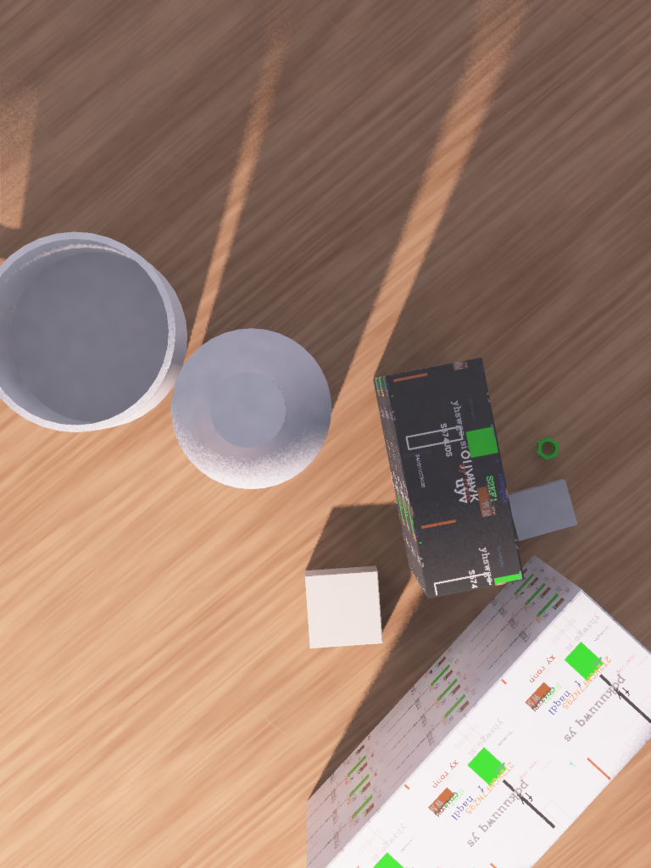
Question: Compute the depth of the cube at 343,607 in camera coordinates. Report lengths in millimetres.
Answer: 1171 millimeters.

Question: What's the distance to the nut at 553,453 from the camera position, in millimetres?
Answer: 1199 millimeters.

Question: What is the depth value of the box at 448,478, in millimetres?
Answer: 1012 millimeters.

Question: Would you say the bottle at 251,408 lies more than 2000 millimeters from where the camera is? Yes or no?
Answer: No.

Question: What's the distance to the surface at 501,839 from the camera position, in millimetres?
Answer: 997 millimeters.

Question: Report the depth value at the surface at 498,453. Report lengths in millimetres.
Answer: 1012 millimeters.

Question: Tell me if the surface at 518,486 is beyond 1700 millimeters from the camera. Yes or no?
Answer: No.

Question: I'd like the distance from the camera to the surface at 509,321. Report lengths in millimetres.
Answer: 1203 millimeters.

